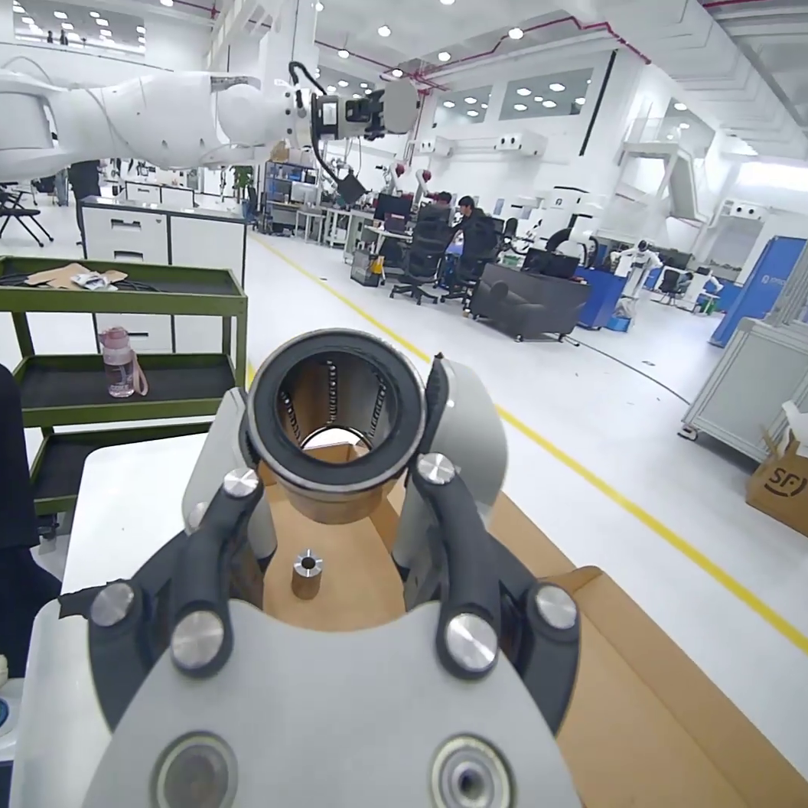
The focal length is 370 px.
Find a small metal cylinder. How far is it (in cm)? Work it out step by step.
Position in the image: (307, 571)
Edges: (303, 599), (310, 549)
Size in pixels = √((310 - 303)² + (599 - 549)²) = 50 px
Actual size ≈ 6.3 cm
Depth = focal length · actual size / size in pixels = 370 · 6.3 / 50 = 46.6 cm
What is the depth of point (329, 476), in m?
0.100
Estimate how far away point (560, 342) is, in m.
3.610
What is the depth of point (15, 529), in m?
0.565
